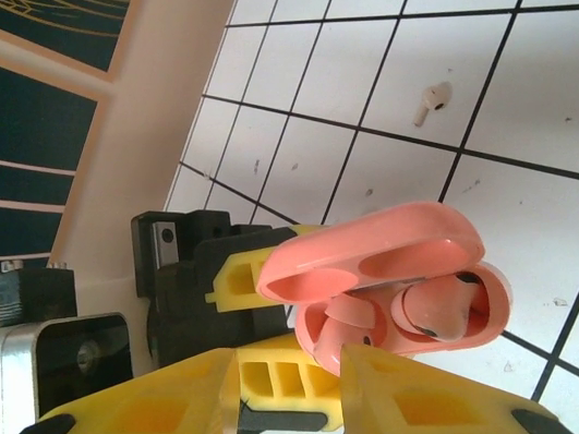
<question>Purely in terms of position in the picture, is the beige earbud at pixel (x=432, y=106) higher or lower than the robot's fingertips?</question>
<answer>Higher.</answer>
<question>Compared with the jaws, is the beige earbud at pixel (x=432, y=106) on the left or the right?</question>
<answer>Right.</answer>
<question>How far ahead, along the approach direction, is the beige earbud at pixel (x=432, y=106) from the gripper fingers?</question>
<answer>24.8 centimetres.</answer>
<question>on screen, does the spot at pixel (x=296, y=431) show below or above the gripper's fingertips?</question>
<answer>Below.</answer>
